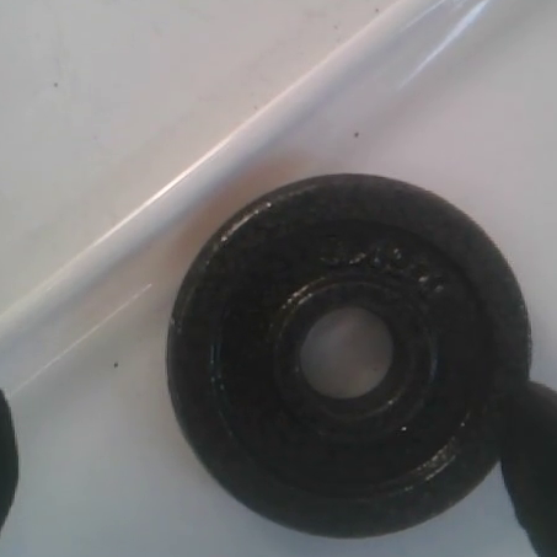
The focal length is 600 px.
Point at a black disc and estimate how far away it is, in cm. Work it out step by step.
Pixel: (369, 464)
Opposite edges: (281, 523), (409, 186)
Apparent size = sqrt((409 - 281)^2 + (523 - 186)^2) = 360 px
Physical size: about 8.2 cm
Depth = focal length * physical size / apparent size = 600 * 8.2 / 360 = 13.7 cm
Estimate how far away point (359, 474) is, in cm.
14.1
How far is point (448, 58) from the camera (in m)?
0.157
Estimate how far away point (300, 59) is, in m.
0.154
